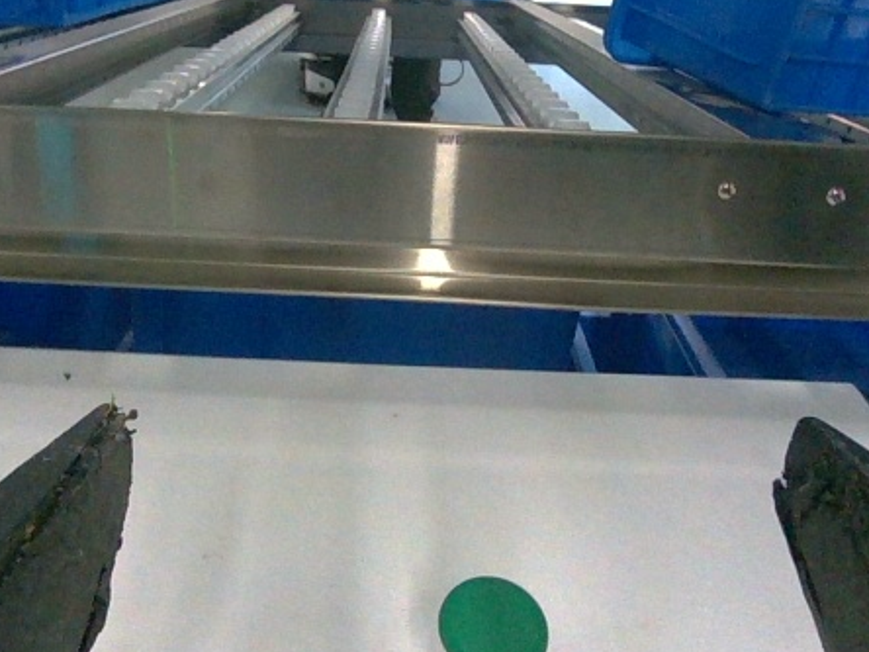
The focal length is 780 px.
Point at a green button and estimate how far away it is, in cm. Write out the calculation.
Pixel: (492, 627)
Endpoints: (439, 630), (547, 630)
Apparent span = 547 - 439 = 108 px
Physical span ≈ 3.7 cm
Depth = focal length * physical span / apparent span = 780 * 3.7 / 108 = 26.7 cm
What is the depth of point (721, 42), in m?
0.506
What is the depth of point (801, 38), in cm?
45.2
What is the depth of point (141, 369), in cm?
49.5
